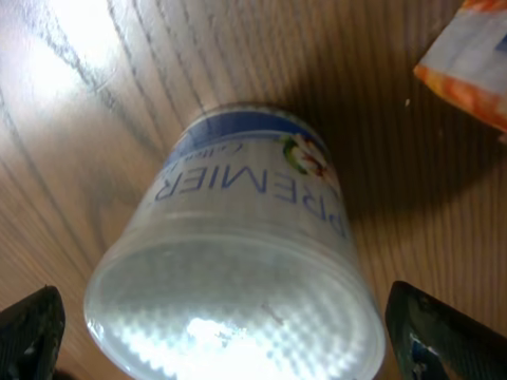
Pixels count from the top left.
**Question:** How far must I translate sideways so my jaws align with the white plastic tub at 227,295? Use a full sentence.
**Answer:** With respect to the gripper tips, the lateral displacement of the white plastic tub at 227,295 is 0.2 centimeters right.

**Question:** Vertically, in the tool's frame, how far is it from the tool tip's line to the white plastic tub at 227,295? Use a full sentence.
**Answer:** On the wrist cam picture, the white plastic tub at 227,295 is away from where the fingers aim, vertically, by 1.5 centimeters up.

